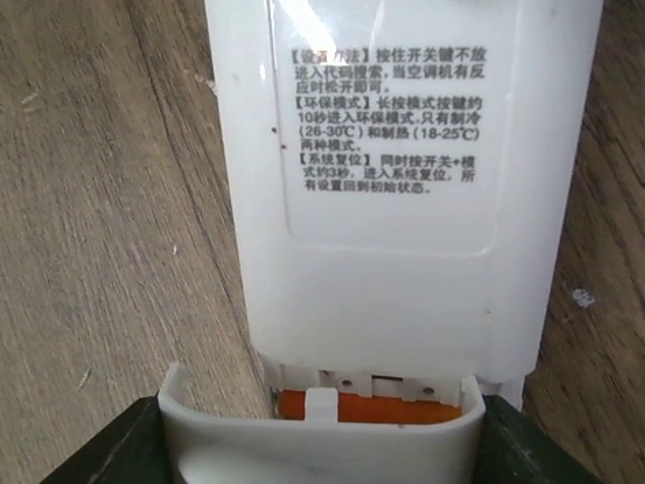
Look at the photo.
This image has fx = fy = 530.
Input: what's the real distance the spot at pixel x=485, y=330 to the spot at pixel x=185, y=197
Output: approx. 3.3 inches
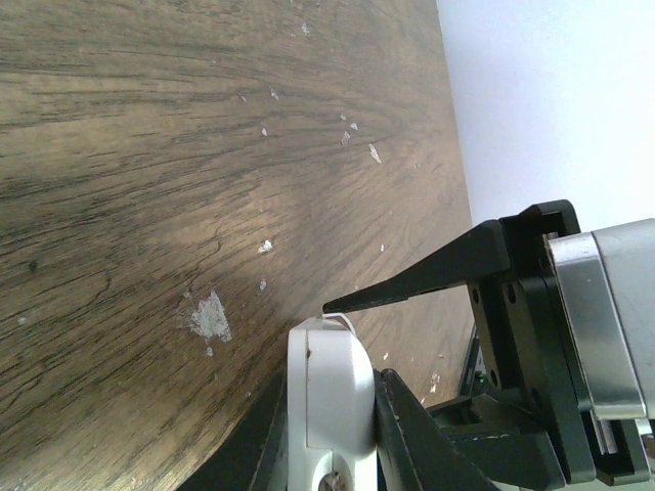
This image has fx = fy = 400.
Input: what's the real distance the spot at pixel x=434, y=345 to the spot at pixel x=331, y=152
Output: approx. 9.5 inches
